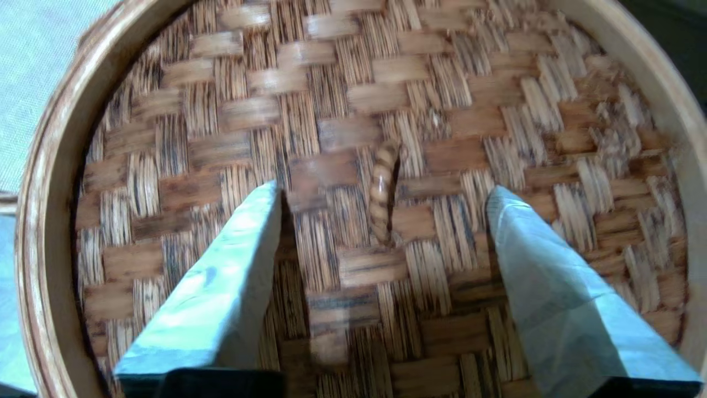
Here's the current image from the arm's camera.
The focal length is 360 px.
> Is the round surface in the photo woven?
Yes, it is woven from flat brown strips.
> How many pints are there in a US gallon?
8 US pints
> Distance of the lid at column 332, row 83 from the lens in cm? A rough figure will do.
14 centimeters.
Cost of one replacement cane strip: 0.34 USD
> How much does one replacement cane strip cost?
One replacement cane strip costs 0.34 USD.
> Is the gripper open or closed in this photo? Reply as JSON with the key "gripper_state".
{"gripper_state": "open"}
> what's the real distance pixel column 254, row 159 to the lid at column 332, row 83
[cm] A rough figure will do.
4 centimeters.
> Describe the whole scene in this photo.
A round, woven brown piece with a raised pale rim, like a bamboo steamer lid, fills most of the view. Two gripper fingers with a pale bluish covering reach in from the bottom, on either side of a small wrapped loop in the middle. Light blue-green material shows at the left edge.
